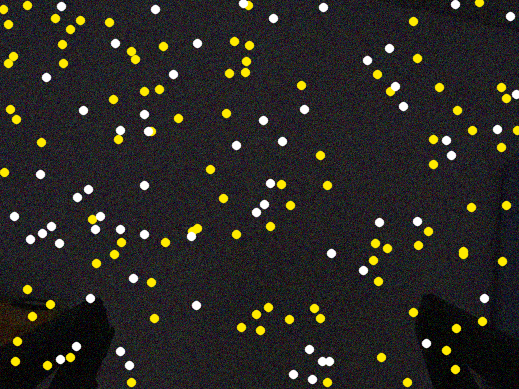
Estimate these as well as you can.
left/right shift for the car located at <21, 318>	left by 17.4 centimeters
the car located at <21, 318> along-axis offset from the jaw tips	9.6 centimeters
